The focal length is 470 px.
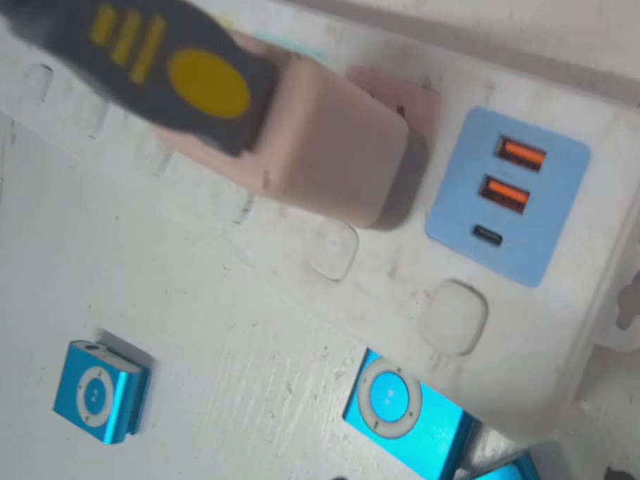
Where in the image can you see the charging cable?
[166,78]

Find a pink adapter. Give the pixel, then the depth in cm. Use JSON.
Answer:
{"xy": [326, 158], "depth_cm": 10.2}

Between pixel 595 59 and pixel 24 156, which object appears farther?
pixel 24 156

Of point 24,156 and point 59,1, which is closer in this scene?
point 59,1

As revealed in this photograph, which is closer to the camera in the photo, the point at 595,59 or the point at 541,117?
the point at 541,117

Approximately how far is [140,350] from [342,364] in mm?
98

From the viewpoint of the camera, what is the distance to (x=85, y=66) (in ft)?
0.267

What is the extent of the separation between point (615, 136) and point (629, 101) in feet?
0.116

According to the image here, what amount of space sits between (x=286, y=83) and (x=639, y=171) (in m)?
0.076

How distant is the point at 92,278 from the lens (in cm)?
24.5

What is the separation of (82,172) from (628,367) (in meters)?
0.248

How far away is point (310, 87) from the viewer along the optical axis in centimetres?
9.4

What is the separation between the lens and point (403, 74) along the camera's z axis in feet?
0.412

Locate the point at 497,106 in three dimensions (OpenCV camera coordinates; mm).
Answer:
(44, -31, 109)

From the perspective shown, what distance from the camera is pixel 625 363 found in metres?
0.111

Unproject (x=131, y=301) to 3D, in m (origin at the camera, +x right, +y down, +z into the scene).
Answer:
(-0.076, 0.024, 0.229)

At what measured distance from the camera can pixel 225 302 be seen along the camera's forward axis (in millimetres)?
197

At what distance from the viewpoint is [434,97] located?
119 mm

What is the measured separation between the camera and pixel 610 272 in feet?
0.297
